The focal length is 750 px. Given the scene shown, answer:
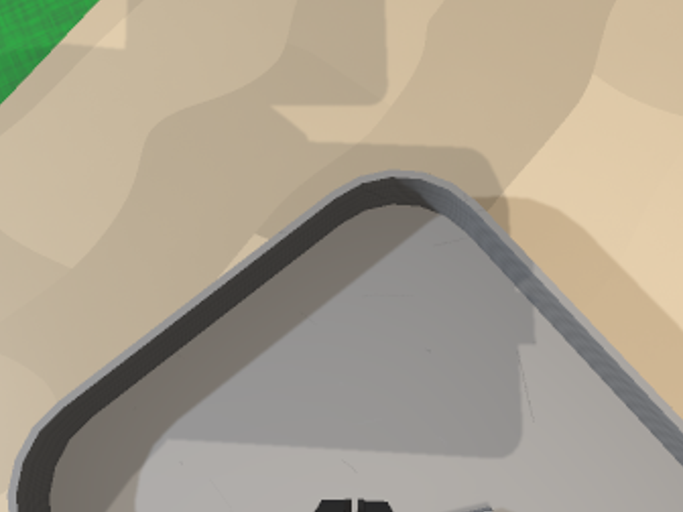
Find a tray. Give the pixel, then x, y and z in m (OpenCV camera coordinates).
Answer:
(436, 425), at (0.025, 0.046, 0.196)

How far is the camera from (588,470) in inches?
7.41

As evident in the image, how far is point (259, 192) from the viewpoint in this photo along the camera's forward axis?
0.227 meters

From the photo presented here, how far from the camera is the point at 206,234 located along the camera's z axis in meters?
0.224

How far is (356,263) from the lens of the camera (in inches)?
8.41
